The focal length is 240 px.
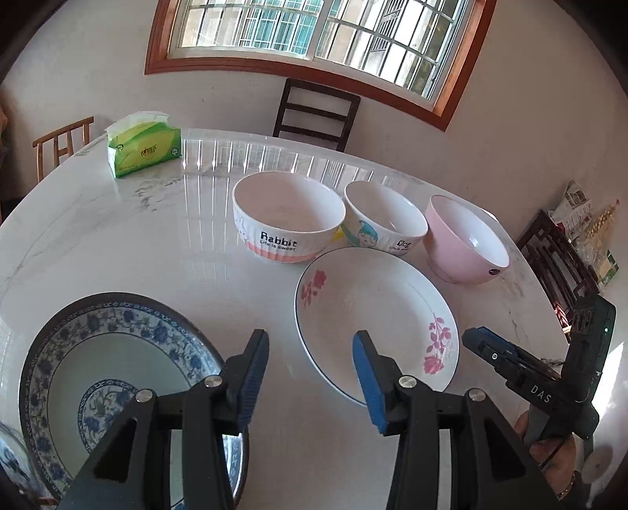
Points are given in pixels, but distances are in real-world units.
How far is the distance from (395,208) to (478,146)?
1299 mm

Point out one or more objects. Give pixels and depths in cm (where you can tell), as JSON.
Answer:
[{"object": "green tissue pack", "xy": [143, 145], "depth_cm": 28.7}, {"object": "wooden chair", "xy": [62, 141]}, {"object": "white marble table", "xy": [117, 243], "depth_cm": 21.1}, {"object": "large blue-patterned plate", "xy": [79, 361]}, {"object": "dark chair", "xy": [315, 113], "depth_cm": 91.3}, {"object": "pink bowl", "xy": [467, 239]}]

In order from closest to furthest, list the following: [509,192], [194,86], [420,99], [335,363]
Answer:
[335,363] → [194,86] → [420,99] → [509,192]

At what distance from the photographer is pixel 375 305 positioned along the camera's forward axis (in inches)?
9.80

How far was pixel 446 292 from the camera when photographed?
0.977ft

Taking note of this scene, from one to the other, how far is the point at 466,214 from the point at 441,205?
0.182 feet

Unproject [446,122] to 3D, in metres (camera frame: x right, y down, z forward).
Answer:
(0.718, -0.781, 0.939)

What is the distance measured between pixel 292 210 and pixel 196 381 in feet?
0.71

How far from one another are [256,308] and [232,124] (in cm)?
105.8

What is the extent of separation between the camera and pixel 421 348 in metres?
0.23

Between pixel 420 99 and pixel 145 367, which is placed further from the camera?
pixel 420 99

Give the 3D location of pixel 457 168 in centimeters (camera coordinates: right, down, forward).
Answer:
(88.0, -61.4, 114.8)

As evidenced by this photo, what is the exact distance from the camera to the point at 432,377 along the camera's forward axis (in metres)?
0.19

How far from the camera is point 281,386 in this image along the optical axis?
17.0 centimetres

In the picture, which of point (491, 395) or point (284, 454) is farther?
point (491, 395)

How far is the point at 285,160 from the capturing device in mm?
439

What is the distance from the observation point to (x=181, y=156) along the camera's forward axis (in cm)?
36.7

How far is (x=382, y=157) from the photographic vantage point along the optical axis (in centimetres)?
111.0
